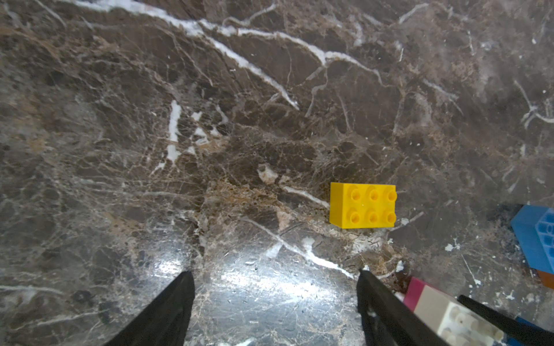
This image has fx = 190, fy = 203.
how long is the thing, the yellow six-stud brick seen at (363, 205)
A) 51 mm B) 26 mm
A
Can you estimate how wide the yellow six-stud brick seen at (363, 205) actually is?
A) 31 mm B) 60 mm
A
